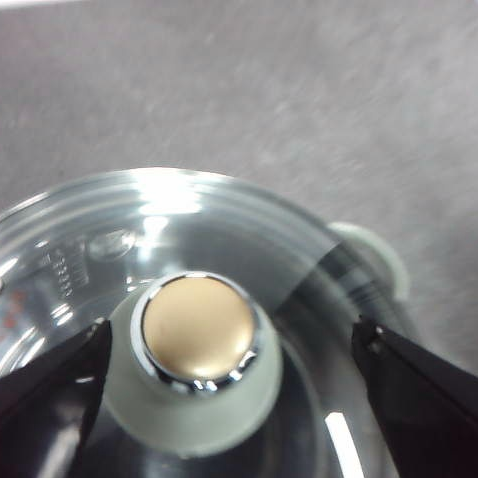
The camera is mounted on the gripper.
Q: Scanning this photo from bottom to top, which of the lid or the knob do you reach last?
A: the lid
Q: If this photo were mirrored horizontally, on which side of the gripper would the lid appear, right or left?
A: right
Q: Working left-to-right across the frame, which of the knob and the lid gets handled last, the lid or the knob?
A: the knob
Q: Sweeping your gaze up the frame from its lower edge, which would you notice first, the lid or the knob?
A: the knob
